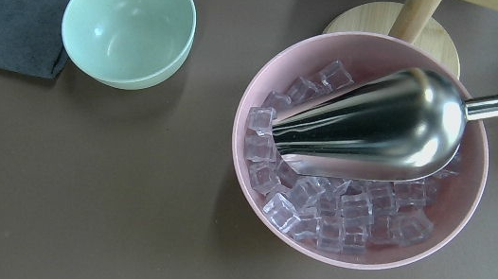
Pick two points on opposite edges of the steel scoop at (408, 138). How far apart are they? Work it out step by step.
Real span ~ 8.4 cm
Opposite edges: (387, 76), (421, 177)
Span in pixels = sqrt((421 - 387)**2 + (177 - 76)**2) = 107 px
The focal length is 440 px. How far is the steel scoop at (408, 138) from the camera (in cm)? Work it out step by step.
Depth = focal length * real span / span in pixels = 440 * 8.4 / 107 = 34.5 cm
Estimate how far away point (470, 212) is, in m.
0.325
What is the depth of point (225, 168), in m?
0.443
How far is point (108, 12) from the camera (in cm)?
47.1
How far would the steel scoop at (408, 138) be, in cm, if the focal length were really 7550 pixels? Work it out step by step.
Depth = focal length * real span / span in pixels = 7550 * 8.4 / 107 = 592.7 cm
